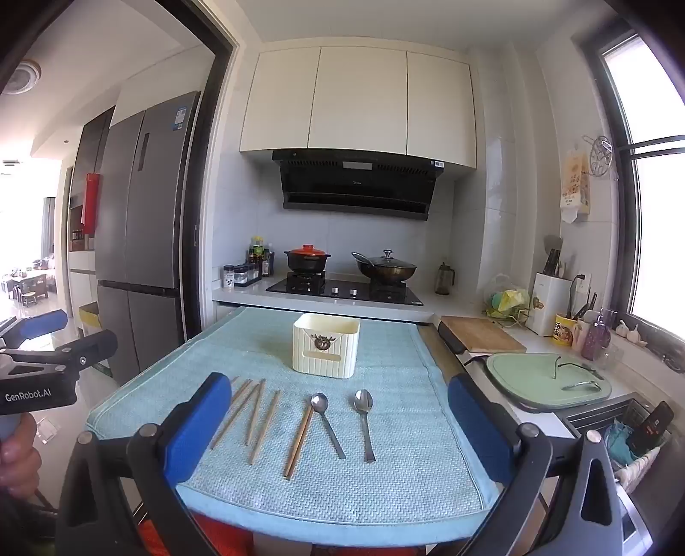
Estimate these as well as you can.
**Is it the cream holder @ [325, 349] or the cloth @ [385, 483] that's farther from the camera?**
cream holder

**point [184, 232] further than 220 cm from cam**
no

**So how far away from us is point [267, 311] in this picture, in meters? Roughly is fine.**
1.12

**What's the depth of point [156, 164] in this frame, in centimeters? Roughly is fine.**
100

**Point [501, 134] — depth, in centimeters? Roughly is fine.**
94

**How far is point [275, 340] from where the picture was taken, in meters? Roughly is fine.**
0.84

